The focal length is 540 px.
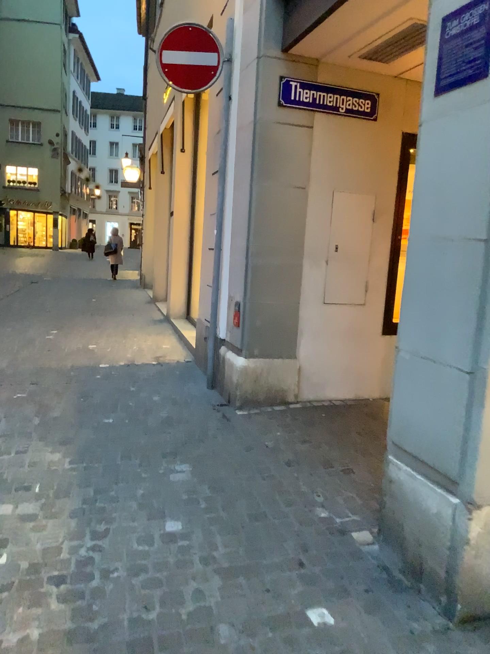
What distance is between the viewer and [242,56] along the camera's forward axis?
4016 millimetres

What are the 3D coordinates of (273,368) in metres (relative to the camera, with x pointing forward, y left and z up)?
(4.28, -0.23, -0.38)

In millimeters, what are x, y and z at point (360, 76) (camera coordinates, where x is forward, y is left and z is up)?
(4203, -899, 1885)

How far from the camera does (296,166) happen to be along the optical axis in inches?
163

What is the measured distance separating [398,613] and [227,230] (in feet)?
10.7

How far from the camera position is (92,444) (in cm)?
340

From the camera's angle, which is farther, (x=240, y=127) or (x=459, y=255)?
(x=240, y=127)

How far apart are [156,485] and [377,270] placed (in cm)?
261

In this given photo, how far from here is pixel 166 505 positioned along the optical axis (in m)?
2.65

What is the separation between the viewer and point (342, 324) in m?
4.47

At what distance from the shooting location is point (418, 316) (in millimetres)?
2104

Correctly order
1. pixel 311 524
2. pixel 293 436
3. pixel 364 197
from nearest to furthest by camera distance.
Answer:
pixel 311 524 → pixel 293 436 → pixel 364 197

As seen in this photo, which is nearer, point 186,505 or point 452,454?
point 452,454

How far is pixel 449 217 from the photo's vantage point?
1.91 m

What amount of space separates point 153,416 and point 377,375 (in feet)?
6.37

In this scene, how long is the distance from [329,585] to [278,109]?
3251 millimetres

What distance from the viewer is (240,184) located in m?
4.18

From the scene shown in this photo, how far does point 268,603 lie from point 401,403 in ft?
2.99

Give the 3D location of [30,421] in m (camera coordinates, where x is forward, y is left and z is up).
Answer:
(3.79, 1.49, -0.71)

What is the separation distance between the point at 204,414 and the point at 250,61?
262 cm

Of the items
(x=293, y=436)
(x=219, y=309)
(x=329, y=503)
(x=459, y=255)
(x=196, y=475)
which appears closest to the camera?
(x=459, y=255)

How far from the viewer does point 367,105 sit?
4258 mm

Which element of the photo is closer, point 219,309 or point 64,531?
point 64,531
